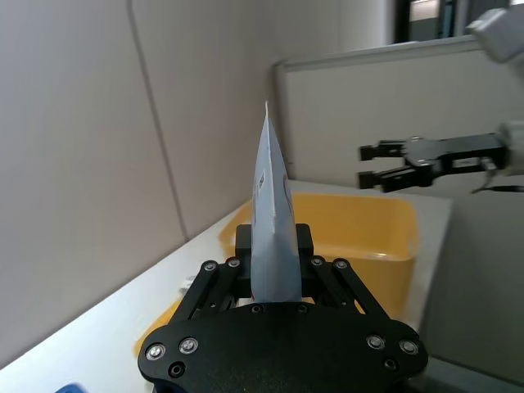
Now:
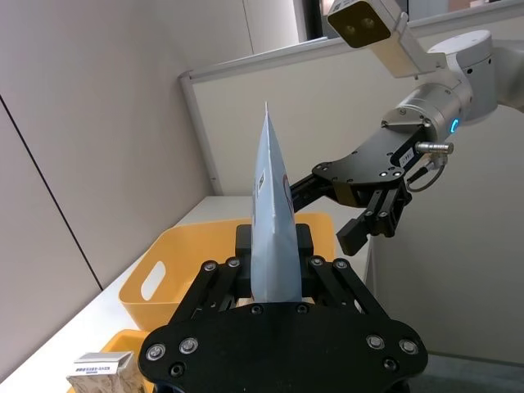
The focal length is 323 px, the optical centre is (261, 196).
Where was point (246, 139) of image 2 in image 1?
[327, 129]
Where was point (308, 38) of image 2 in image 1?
[393, 41]
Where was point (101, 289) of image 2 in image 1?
[186, 240]
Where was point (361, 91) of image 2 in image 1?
[453, 93]
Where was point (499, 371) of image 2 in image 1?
out of view
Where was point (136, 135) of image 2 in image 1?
[233, 112]
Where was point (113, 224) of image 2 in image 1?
[204, 186]
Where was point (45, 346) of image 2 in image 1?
[143, 275]
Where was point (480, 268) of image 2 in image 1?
out of view
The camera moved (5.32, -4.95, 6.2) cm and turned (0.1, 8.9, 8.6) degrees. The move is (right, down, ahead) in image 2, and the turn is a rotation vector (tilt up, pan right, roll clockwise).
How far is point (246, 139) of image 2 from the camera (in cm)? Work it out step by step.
Same point in image 1: (327, 129)
Lens distortion: small
With the camera's turn undone = (327, 129) rotated by (-0.1, -8.9, -8.6) degrees = (266, 125)
Disparity in x = 266 - 246 = 20 px
Pixels from centre = 266 - 261 = 5 px
Depth = (focal length · move right - pixels from centre · move ahead) / disparity = (323 · 5.32 - 5 · 6.2) / 20 = (1718.36 - 31) / 20 = 1687.36 / 20 = 84.4 cm
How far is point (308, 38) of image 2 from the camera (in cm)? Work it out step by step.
Same point in image 1: (393, 41)
Lens distortion: small
With the camera's turn undone = (393, 41) rotated by (-0.1, -8.9, -8.6) degrees = (315, 35)
Disparity in x = 315 - 308 = 7 px, too small to triangulate
Depth by eye ≈ 183.6 cm
